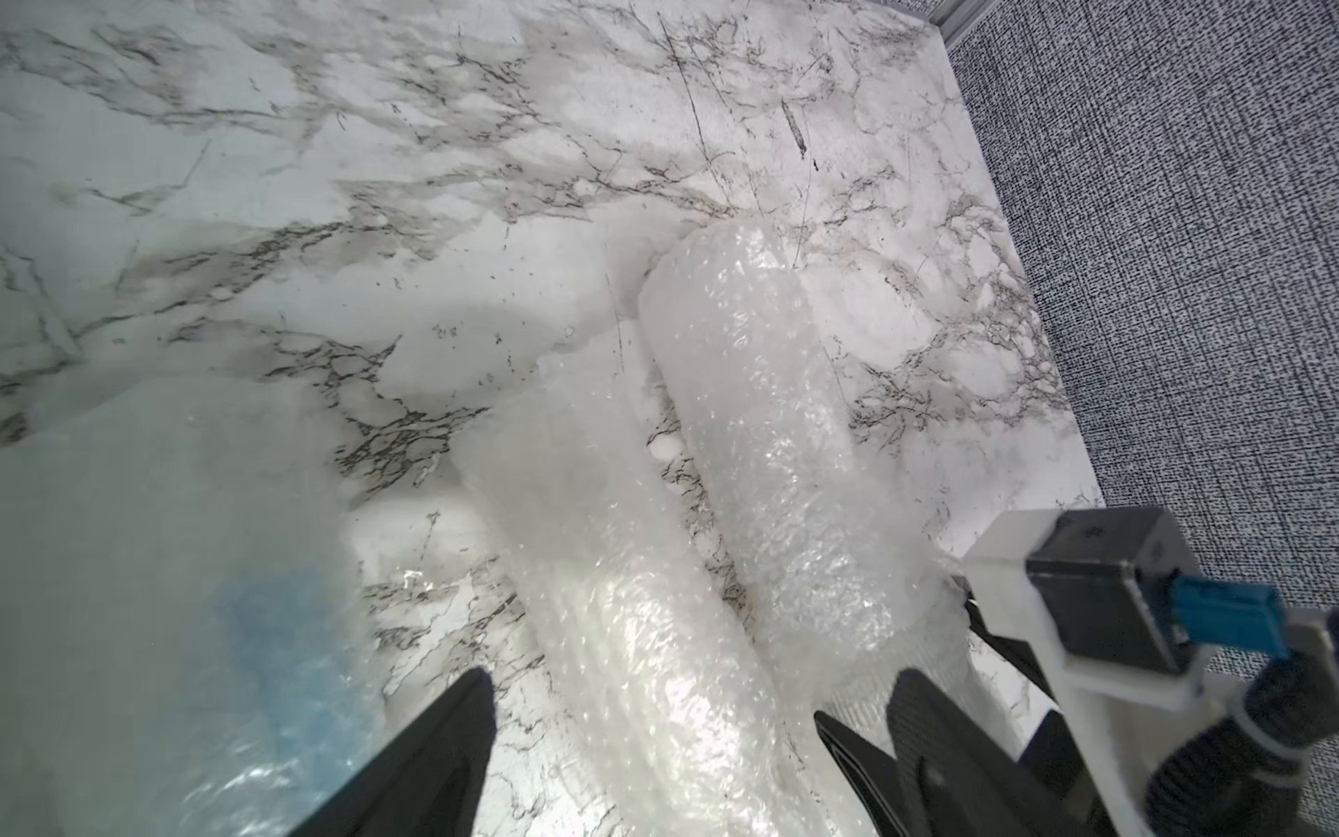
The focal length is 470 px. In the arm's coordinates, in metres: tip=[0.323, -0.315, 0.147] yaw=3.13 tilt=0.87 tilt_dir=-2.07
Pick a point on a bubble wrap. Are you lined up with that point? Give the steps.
Bubble wrap: at (648, 652)
Spot straight below the gripper: (565, 636)
Gap right in the image ≈ 0.026 m
Gap up in the image ≈ -0.005 m
Image right, in the arm's axes = (cos(yaw), sin(yaw)) = (cos(3.13), sin(3.13)) = (-1.000, 0.012)
Image up, in the arm's axes = (-sin(yaw), cos(yaw)) = (-0.012, -1.000)
Move = gap right × image right + gap up × image up = 0.026 × (-1.000, 0.012) + (-0.005) × (-0.012, -1.000) = (-0.026, 0.005) m
Goal = tip + move = (0.323, -0.315) + (-0.026, 0.005) = (0.297, -0.310) m
Length of the move = √((-0.026)² + 0.005²) = 0.026 m
Lined up (within 0.02 m)? 0.026 ≥ 0.02, so no
